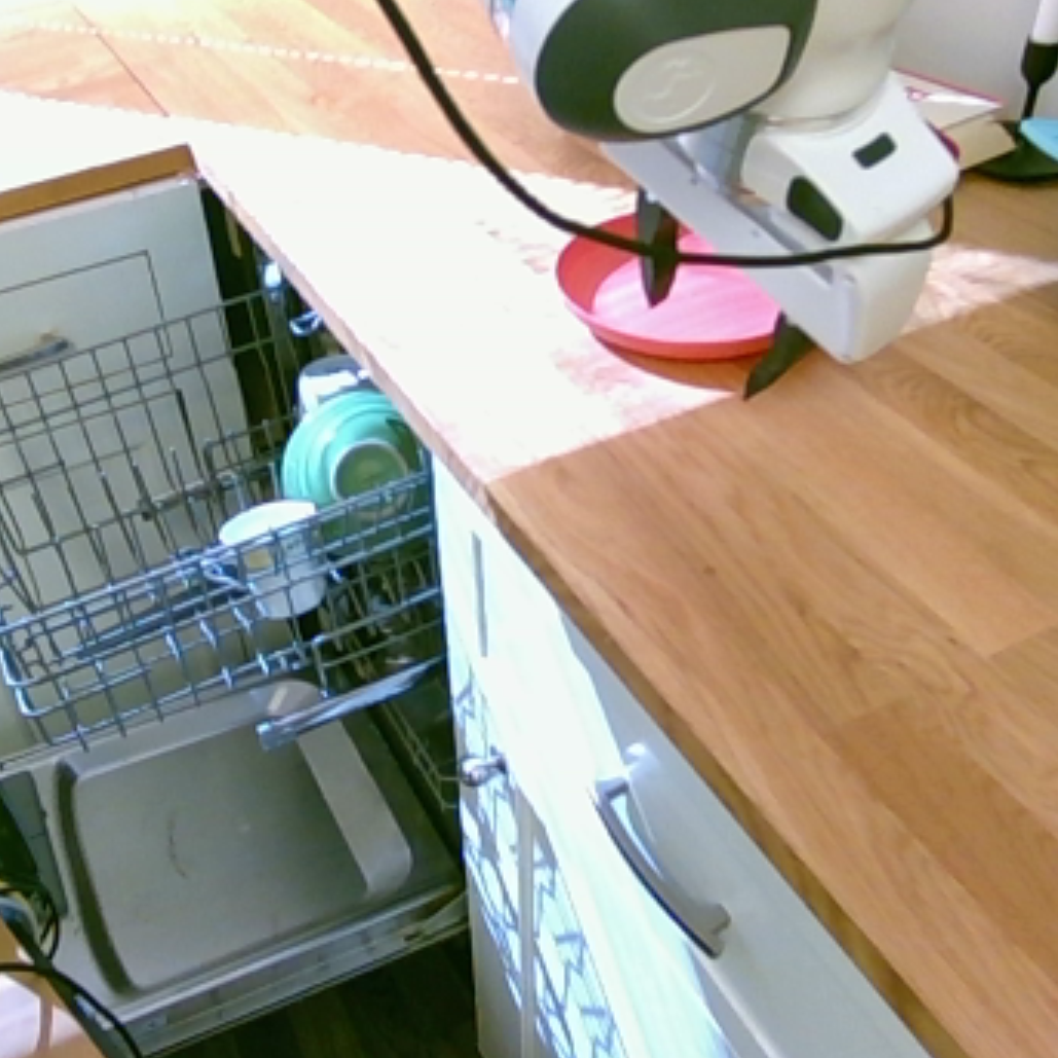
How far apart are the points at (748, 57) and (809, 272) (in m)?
0.16
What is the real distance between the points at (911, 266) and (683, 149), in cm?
13.5
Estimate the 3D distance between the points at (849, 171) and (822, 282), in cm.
6.9
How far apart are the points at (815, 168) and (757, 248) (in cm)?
8.6
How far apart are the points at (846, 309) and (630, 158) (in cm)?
15.7
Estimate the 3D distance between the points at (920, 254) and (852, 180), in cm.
5.8
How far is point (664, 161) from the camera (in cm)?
64.0
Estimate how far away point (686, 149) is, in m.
0.62
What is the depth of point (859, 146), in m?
0.53
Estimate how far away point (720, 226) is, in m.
0.63
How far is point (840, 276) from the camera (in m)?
0.57
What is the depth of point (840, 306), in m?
0.58
